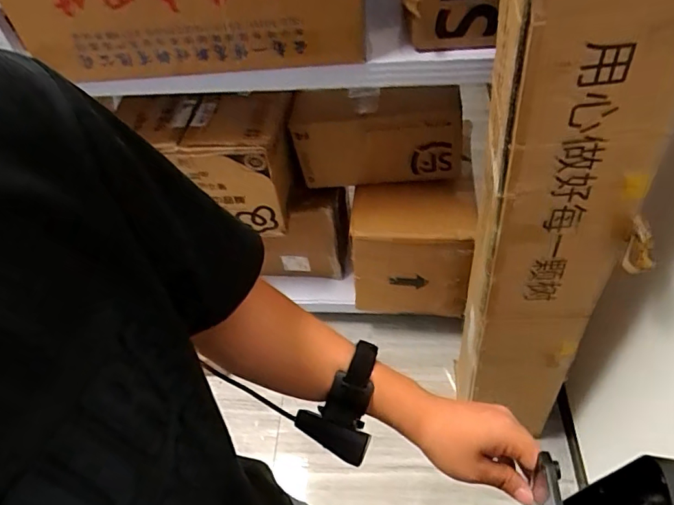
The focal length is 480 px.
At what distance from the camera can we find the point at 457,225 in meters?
1.17

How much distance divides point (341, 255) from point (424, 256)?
0.31 meters

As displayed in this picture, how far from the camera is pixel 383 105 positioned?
44.59 inches

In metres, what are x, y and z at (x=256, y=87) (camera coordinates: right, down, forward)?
(-0.144, -0.298, 0.873)

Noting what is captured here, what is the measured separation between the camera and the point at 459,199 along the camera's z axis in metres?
1.18

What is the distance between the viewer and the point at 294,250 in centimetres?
138.1

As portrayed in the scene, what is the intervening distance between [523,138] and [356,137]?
588mm

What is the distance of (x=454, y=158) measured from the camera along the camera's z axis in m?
1.14

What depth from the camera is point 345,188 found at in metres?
1.26

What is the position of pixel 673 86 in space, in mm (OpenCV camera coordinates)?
(376, -186, 541)

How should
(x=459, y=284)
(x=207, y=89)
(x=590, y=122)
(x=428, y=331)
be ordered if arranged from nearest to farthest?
(x=590, y=122)
(x=207, y=89)
(x=459, y=284)
(x=428, y=331)

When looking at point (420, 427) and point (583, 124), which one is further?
point (583, 124)

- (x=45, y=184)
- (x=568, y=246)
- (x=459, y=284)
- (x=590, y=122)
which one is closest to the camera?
(x=45, y=184)

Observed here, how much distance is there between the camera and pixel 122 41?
31.88 inches

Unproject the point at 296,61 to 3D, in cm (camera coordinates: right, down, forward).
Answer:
(-6.9, -32.7, 82.9)

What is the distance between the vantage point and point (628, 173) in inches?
24.83

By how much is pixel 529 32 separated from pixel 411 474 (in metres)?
1.06

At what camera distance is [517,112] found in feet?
1.93

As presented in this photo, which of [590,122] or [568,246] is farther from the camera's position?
[568,246]

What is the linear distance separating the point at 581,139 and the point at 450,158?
55.0 cm

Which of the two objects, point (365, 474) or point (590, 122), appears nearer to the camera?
point (590, 122)

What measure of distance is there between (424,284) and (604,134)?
2.317ft

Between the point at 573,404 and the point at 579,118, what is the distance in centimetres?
80.2
